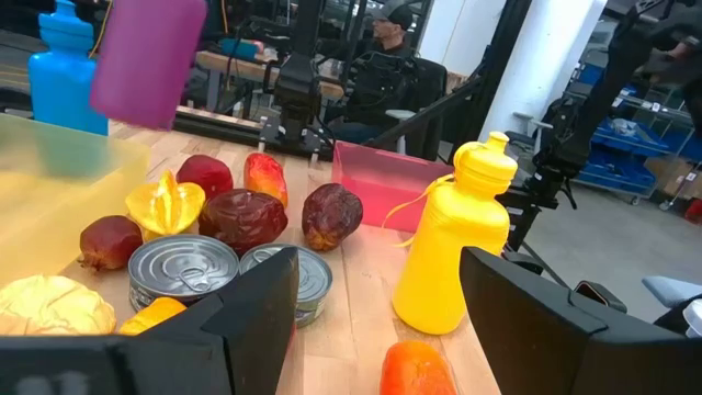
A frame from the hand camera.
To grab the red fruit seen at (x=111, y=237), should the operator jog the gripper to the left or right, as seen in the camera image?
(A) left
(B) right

A

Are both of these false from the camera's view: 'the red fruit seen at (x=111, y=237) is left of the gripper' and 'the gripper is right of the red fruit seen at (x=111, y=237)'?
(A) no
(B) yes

A

